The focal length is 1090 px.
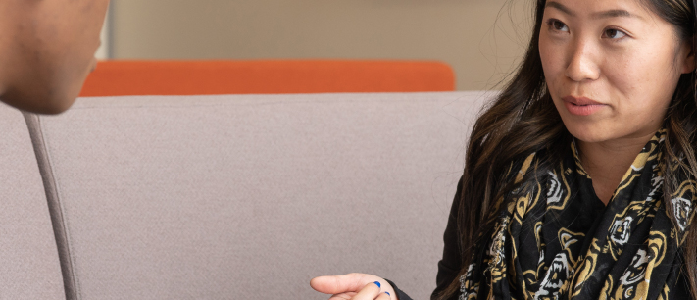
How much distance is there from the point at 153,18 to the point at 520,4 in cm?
262

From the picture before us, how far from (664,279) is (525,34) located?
3.84 metres

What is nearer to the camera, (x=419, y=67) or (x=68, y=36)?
(x=68, y=36)

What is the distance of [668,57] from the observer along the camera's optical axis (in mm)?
1259

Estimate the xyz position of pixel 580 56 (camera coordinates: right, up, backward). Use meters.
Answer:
(0.26, 0.10, -1.23)

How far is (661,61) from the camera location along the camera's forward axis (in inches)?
49.2

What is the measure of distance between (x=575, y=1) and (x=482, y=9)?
4.01 meters

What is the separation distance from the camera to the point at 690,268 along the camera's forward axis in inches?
47.3

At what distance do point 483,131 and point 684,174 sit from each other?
283mm

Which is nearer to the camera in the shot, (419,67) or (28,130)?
(28,130)

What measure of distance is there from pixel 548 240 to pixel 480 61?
3.89m

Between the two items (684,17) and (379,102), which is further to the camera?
(379,102)

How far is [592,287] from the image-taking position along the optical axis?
126 cm

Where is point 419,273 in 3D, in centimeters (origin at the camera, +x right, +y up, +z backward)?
(10, -18, -163)

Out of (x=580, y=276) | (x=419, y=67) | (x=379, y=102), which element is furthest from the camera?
(x=419, y=67)

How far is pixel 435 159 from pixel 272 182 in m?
0.29

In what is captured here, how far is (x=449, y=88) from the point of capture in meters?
2.80

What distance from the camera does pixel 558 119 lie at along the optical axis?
1.44 meters

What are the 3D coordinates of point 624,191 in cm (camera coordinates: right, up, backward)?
(32, -5, -129)

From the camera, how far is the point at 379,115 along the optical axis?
5.35 feet

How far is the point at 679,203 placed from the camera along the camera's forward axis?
1.25 m

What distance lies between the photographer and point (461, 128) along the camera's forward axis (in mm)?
1709

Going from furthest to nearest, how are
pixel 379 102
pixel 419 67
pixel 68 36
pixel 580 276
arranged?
pixel 419 67
pixel 379 102
pixel 580 276
pixel 68 36
